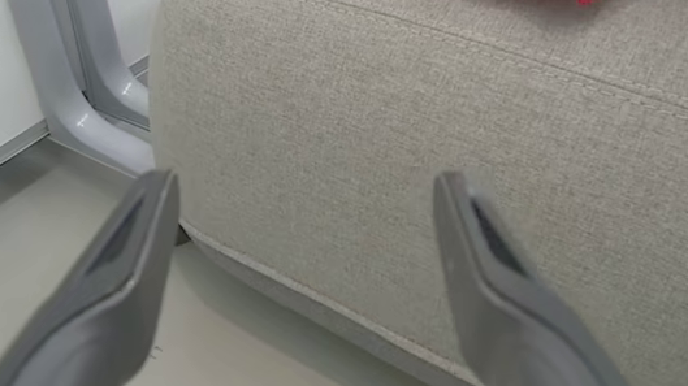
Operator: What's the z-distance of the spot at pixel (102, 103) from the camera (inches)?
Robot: about 27.2 in
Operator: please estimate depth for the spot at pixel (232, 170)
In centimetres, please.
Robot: about 42.8 cm
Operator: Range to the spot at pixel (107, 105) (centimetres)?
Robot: about 69.4 cm
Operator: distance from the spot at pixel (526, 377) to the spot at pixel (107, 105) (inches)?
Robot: about 27.2 in
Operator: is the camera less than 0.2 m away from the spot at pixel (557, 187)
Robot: no
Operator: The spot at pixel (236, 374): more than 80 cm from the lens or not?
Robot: no
